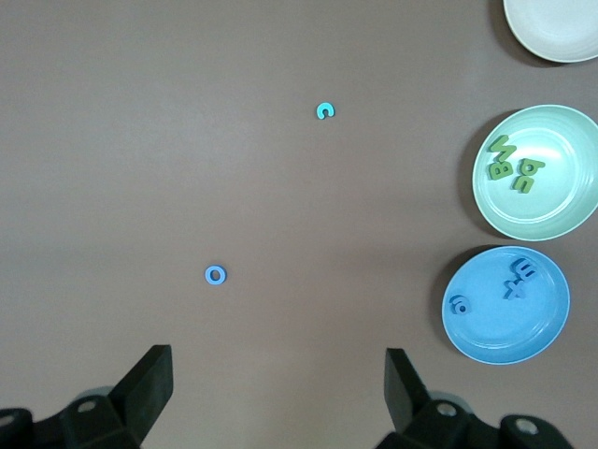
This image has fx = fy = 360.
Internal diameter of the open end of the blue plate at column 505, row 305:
185 millimetres
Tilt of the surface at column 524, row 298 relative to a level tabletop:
5°
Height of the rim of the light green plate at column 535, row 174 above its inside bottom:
18 millimetres
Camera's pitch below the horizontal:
80°
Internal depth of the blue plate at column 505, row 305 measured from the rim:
17 millimetres
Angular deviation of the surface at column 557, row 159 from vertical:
88°
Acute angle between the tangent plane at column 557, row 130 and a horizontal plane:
21°
